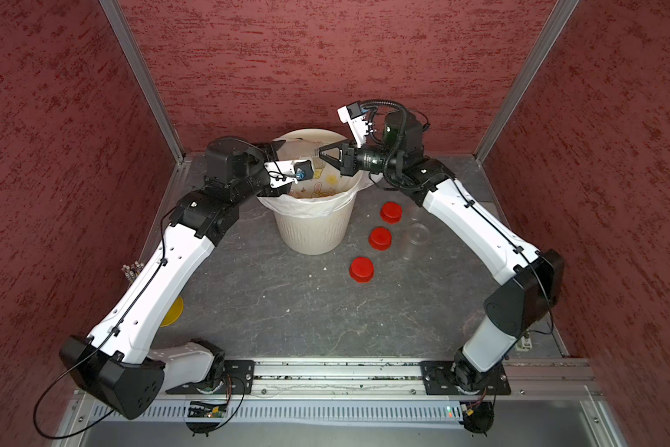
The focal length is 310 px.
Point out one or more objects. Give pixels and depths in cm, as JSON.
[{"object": "right red lid jar", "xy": [405, 238], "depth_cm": 100.7}]
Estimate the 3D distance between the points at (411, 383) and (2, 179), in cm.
94.9
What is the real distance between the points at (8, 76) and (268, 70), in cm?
60.3
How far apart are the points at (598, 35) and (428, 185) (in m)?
0.636
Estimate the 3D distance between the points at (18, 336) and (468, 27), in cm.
126.7
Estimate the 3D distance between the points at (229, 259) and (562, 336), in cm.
96.2
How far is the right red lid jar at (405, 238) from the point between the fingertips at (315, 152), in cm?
48.5
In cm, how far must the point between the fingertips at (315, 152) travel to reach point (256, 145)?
14.1
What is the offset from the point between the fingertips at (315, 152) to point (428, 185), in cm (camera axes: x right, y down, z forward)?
19.8, 7.4, -15.6
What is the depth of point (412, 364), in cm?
79.0
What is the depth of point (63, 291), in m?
0.697
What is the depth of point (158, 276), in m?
0.429
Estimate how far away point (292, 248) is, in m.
0.974
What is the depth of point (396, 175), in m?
0.589
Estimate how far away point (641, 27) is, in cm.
65.4
